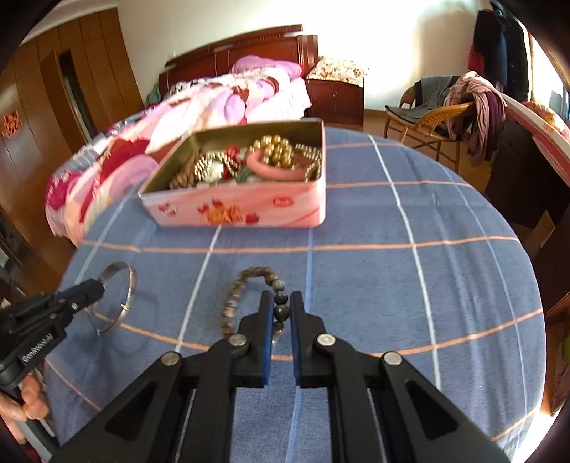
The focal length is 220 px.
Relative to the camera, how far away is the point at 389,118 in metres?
1.072

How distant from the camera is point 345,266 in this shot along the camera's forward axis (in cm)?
16.3

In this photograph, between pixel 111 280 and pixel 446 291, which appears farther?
pixel 111 280

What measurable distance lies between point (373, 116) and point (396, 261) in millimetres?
2390

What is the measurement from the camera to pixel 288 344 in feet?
0.434

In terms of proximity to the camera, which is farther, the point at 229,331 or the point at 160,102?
the point at 160,102

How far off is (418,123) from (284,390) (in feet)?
3.568

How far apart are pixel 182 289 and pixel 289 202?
0.118 m

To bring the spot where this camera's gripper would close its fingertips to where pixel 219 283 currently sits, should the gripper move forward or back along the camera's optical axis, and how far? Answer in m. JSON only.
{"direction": "forward", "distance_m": 0.043}

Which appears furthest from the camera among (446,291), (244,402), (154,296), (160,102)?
(160,102)

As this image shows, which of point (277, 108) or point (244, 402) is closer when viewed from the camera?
point (244, 402)

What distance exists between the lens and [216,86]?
128.3 centimetres

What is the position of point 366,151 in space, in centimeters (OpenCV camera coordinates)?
(12.0, -12.5, 26.2)

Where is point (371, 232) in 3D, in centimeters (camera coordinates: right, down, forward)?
(8.2, -0.9, 18.0)

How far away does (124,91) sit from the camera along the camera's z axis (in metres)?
2.034

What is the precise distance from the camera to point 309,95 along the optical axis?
1666 mm

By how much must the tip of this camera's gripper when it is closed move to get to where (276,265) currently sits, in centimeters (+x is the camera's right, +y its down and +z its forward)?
(-0.2, -1.9, 4.6)

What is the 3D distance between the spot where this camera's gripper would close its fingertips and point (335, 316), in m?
0.041

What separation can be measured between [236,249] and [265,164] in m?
0.104

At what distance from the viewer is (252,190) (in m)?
0.175

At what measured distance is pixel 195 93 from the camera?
1118mm

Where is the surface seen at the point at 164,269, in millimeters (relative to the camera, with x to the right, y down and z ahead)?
(-110, 26, 190)

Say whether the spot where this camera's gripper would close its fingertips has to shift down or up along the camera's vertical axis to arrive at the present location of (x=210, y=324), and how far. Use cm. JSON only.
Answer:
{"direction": "down", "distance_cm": 2.4}

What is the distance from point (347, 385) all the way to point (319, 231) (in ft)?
0.495

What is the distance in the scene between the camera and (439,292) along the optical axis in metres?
0.131

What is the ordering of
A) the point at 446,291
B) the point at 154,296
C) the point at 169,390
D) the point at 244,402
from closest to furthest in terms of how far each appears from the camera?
1. the point at 169,390
2. the point at 244,402
3. the point at 446,291
4. the point at 154,296

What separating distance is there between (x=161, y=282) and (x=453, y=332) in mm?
245
